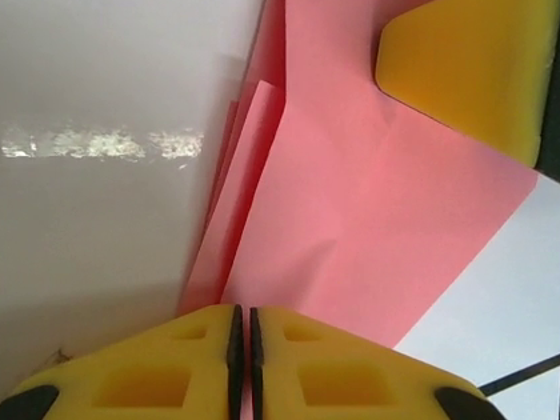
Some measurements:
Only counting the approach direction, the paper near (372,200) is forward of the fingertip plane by 3.0 centimeters.
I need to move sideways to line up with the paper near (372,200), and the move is 2.8 centimeters right.
